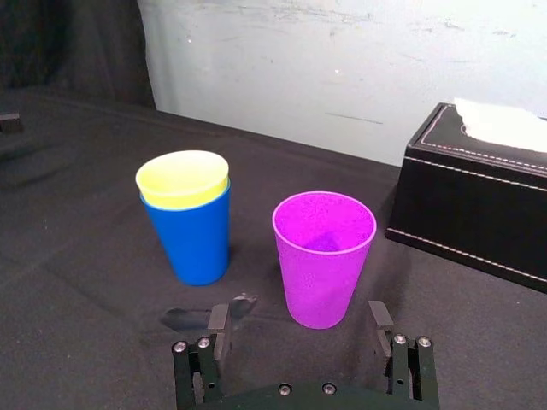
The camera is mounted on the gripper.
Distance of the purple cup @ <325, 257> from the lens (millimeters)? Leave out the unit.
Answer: 184
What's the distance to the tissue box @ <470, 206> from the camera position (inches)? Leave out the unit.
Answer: 10.2
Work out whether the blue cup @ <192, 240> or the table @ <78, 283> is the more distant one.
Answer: table
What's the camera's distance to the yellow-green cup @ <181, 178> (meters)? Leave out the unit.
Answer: 0.259
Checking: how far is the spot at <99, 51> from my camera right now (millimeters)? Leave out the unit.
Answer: 820
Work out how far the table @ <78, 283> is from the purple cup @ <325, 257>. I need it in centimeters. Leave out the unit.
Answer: 21.3
